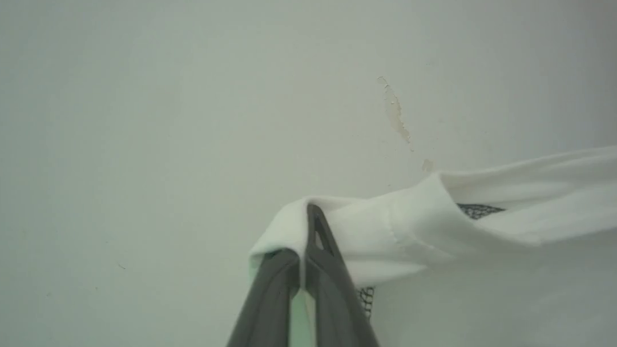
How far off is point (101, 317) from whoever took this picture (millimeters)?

305 mm

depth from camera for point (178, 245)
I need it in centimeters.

32 cm

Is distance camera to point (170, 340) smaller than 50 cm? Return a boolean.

True

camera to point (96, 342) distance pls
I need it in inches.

12 in

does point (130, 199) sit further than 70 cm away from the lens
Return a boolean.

False

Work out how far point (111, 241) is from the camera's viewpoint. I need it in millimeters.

312 mm

